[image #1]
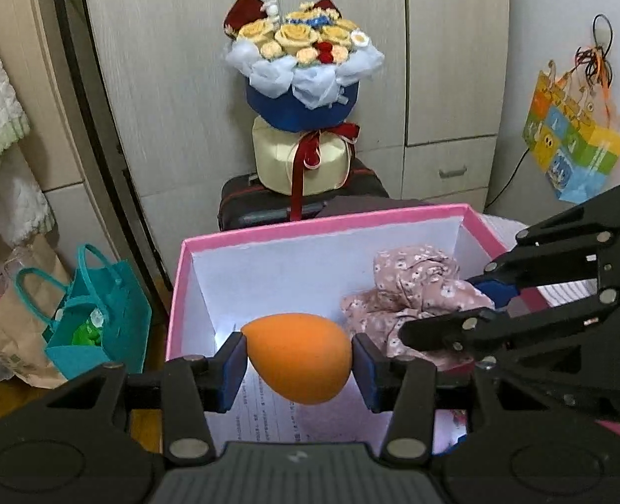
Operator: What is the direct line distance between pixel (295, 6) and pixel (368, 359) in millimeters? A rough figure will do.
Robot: 766 mm.
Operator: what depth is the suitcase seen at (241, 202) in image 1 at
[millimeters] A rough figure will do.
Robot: 738 mm.
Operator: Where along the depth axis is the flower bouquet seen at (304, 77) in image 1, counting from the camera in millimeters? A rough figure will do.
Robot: 497 mm.
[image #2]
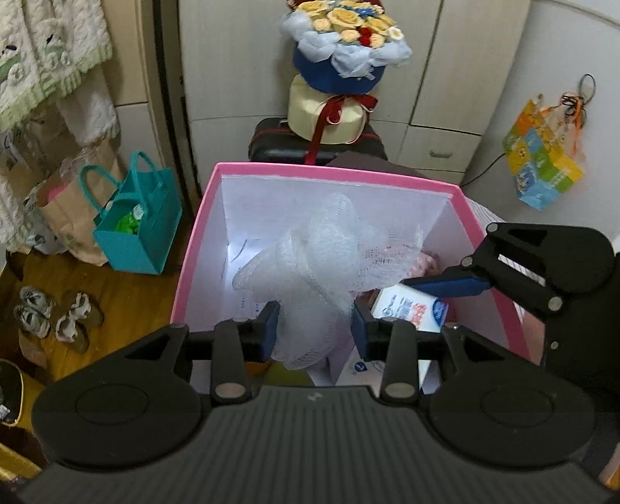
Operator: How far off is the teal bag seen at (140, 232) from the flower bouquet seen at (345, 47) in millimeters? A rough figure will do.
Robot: 627 mm.
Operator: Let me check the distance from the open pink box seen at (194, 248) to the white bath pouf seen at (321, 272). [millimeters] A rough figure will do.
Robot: 77 mm.
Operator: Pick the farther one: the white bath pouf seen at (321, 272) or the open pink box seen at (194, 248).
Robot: The open pink box.
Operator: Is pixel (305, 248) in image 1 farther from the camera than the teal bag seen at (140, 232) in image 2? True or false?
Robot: False.
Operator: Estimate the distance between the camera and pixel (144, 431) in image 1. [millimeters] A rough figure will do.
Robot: 848 mm.
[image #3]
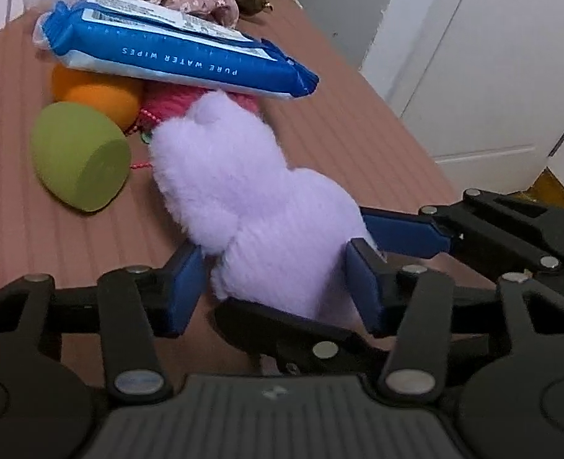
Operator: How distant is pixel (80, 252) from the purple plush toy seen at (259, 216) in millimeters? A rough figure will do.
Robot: 74 mm.
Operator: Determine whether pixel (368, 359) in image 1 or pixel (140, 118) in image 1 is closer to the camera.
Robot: Pixel (368, 359) in image 1.
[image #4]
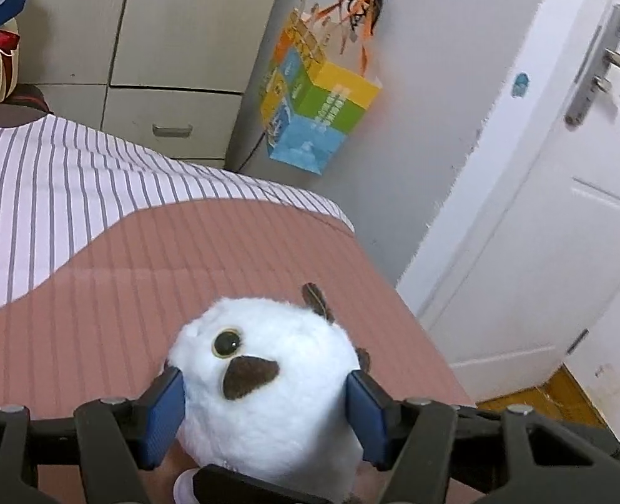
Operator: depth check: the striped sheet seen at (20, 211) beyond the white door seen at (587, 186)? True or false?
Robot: False.
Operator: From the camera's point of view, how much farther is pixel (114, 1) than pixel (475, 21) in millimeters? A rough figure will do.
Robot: 200 mm.
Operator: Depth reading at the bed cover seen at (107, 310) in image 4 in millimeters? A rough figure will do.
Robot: 234 mm.
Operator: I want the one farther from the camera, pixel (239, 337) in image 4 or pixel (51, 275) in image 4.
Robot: Pixel (51, 275) in image 4.
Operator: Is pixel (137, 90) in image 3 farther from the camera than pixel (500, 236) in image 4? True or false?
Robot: False.
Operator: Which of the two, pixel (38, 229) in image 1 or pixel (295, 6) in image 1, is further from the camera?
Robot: Pixel (38, 229) in image 1.
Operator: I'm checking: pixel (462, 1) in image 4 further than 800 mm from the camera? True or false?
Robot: False.
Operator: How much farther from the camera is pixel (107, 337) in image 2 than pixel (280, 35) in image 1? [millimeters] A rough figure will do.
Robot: 289 mm.
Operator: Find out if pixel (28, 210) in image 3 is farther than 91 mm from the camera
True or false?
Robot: True.
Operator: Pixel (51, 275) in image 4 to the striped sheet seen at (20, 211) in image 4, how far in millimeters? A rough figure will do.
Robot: 63 mm.
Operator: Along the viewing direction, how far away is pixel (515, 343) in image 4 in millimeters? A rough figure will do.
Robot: 1072 mm.
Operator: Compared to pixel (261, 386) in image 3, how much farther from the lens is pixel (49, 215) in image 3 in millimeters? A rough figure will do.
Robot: 109 mm.
